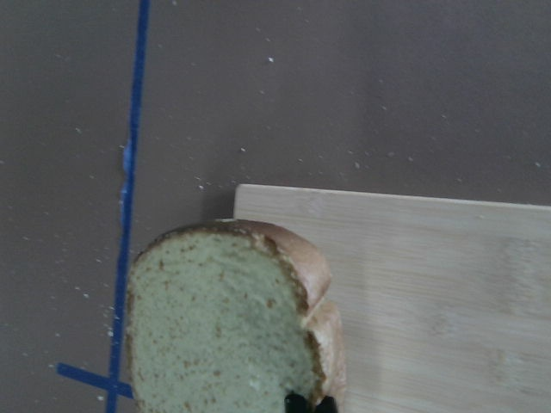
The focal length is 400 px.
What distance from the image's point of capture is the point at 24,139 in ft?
1.147

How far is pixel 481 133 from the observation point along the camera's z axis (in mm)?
227

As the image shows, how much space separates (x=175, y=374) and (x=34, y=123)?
0.948 ft

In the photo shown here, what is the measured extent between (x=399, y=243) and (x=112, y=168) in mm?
225

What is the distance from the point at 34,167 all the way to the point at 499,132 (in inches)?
14.08

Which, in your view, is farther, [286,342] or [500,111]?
[500,111]

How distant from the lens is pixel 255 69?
0.902 feet

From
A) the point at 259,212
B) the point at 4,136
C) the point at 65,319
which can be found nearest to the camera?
the point at 259,212

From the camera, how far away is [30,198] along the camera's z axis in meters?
0.347

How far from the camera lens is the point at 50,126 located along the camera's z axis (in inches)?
13.34

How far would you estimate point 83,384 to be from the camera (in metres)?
0.323

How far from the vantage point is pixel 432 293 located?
219 mm

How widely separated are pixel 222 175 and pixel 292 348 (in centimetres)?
16.7

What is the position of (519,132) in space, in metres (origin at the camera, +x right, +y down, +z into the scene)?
(0.135, -0.041, 0.220)

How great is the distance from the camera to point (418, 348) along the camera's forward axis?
221 mm

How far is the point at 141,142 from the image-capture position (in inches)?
12.06

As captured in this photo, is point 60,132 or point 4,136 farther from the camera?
point 4,136

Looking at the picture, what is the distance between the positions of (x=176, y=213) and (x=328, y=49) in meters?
0.156

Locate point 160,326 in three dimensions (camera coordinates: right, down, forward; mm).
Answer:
(-46, 48, 157)

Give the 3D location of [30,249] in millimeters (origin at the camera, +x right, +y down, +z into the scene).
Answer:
(-214, 39, 346)

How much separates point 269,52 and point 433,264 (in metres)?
0.173

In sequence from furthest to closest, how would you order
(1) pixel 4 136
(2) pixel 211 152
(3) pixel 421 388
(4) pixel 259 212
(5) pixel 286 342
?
(1) pixel 4 136 > (2) pixel 211 152 > (4) pixel 259 212 > (3) pixel 421 388 > (5) pixel 286 342

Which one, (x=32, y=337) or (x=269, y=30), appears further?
(x=32, y=337)
